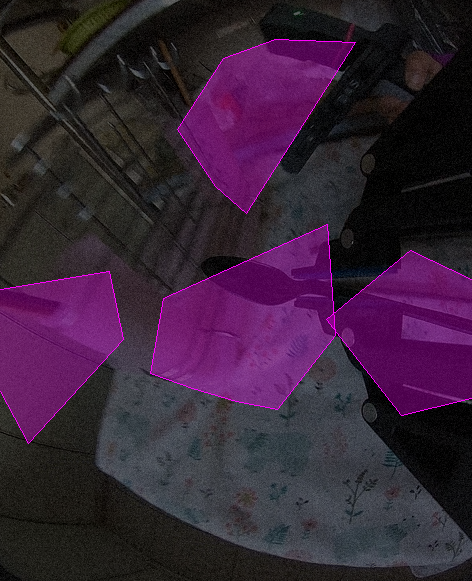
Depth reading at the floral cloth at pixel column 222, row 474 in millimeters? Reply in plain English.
I'd say 168 millimeters.

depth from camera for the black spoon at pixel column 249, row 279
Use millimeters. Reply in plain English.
124 millimeters from the camera.

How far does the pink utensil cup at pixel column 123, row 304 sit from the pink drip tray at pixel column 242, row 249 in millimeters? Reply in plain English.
That's roughly 154 millimeters.

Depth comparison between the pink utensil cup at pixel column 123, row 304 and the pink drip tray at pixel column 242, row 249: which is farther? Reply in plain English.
I think the pink drip tray.

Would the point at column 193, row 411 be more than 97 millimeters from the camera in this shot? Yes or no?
yes

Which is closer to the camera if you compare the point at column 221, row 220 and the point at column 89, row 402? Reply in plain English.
Pretty sure it's the point at column 221, row 220.

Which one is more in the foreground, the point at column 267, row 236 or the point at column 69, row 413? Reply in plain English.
It's the point at column 267, row 236.

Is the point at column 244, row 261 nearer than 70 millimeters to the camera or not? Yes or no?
no

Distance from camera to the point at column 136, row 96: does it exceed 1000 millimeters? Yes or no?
no

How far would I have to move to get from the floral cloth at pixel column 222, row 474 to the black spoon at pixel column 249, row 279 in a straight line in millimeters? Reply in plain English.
Roughly 172 millimeters in a straight line.

